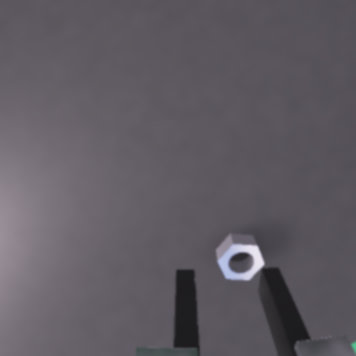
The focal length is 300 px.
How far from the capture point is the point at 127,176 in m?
0.176

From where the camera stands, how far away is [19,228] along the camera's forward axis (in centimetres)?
19.0

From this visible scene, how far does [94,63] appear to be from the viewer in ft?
0.510

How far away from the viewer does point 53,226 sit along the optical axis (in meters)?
0.188

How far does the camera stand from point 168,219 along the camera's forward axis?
18.4cm

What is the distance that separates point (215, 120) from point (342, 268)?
143 millimetres

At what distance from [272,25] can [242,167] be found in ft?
0.271

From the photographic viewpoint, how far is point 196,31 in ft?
0.488

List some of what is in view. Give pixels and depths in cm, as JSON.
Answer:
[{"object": "nut", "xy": [243, 265], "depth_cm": 18.7}]

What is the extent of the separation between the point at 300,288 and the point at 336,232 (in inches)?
1.98

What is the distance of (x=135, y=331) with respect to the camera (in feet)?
0.713

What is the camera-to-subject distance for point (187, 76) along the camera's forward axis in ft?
0.515

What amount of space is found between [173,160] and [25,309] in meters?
0.179

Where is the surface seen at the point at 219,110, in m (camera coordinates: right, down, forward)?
(0.022, -0.037, 0.162)

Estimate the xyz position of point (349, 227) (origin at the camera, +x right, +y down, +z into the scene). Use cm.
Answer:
(11.8, 3.3, 18.3)
